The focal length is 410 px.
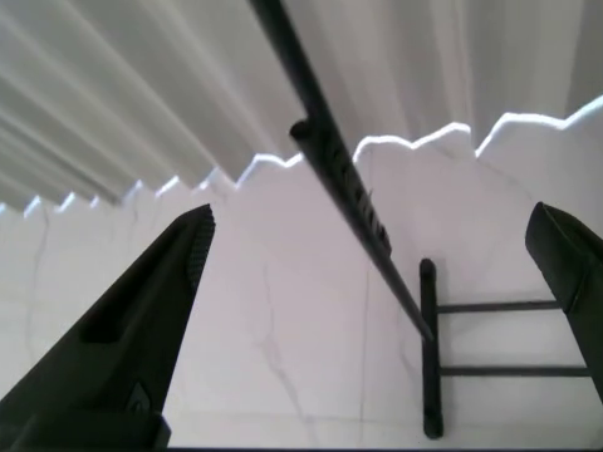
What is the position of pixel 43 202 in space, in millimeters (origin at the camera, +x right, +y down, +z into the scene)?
(-1111, -100, 1847)

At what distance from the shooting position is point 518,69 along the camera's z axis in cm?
97.1

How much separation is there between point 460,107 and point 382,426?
2.786 feet

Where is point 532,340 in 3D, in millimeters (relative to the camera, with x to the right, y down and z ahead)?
(511, 255, 843)

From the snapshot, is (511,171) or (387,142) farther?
(387,142)

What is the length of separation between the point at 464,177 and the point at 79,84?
1.10 m

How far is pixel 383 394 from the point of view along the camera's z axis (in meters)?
0.91

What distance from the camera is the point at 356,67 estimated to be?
106.4 centimetres

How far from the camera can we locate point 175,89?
1167 millimetres

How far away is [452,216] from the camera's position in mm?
1066

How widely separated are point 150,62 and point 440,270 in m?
0.93

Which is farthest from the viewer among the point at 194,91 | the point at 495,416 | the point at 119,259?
the point at 119,259

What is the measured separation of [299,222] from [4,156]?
109.7 cm

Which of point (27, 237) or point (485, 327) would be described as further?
point (27, 237)

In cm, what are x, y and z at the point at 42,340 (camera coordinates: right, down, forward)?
(-85.4, 38.2, 140.9)

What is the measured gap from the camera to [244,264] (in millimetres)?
1263

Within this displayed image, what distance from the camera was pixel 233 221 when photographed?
54.10 inches

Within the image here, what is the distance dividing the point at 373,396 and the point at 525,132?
839 millimetres

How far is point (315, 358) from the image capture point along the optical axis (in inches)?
40.23

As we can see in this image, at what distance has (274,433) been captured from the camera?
96.2cm

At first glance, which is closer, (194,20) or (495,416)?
(495,416)

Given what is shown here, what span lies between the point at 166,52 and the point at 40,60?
33.0cm

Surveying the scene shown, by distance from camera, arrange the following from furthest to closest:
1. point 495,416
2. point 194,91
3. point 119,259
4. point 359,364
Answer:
1. point 119,259
2. point 194,91
3. point 359,364
4. point 495,416
